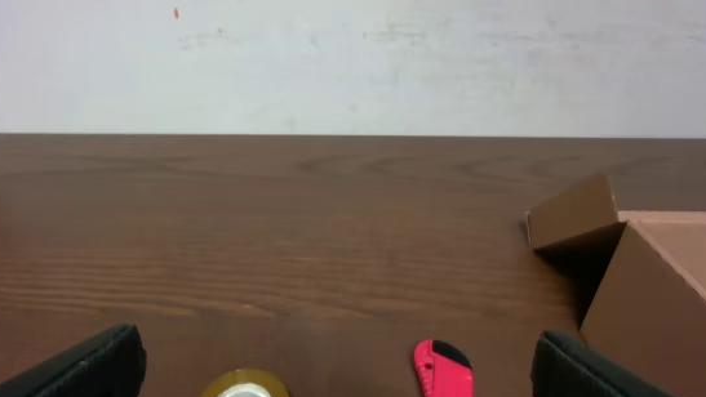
Of the spot at [320, 97] and the spot at [382, 300], the camera is farther from the spot at [320, 97].
The camera sees the spot at [533, 309] at a depth of 33.1 centimeters.
In camera coordinates, the spot at [704, 128] has a depth of 60.8 centimeters.
Judging by eye, the spot at [493, 63] is 54.9 centimeters from the camera.
How much farther the spot at [88, 142] is than the spot at [423, 377] from the camera: 31.3 centimeters.
Taking depth into account, the spot at [493, 63] and the spot at [423, 377] are 42.9 centimeters apart.
